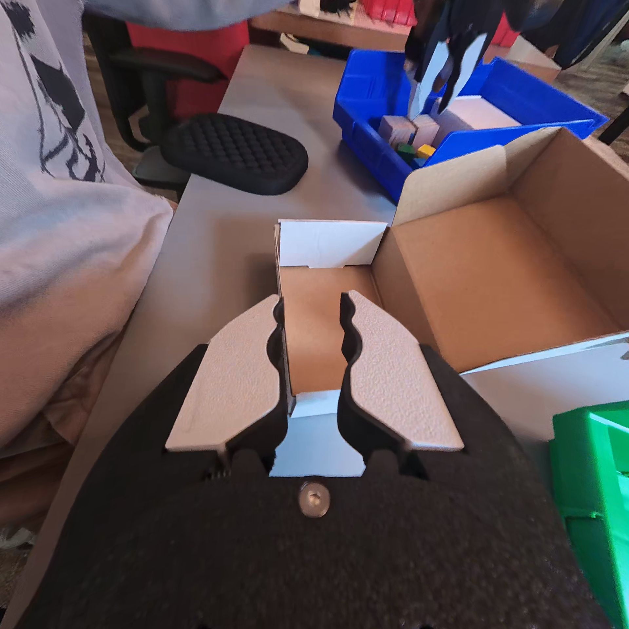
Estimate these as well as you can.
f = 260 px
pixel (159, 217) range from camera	278 mm.
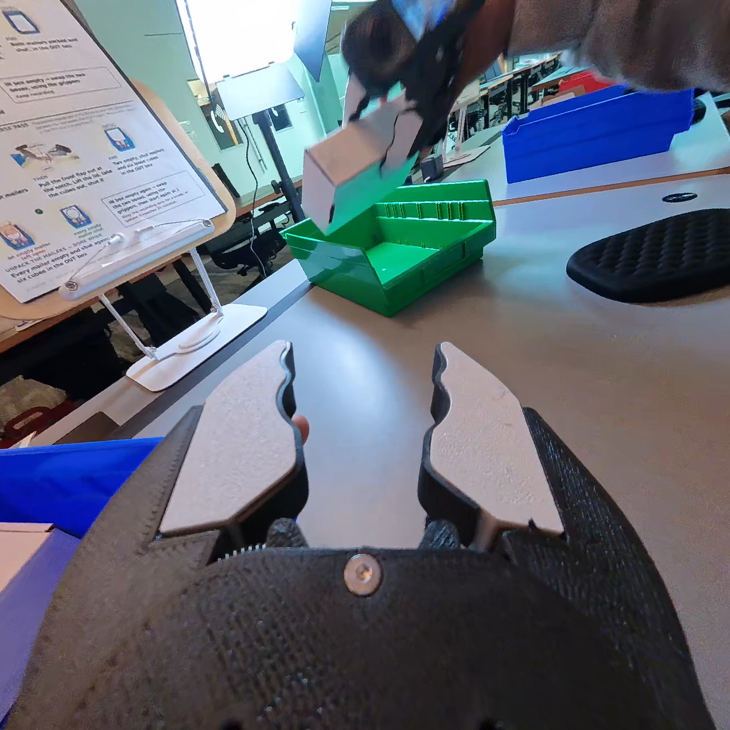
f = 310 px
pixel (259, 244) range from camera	2283 mm.
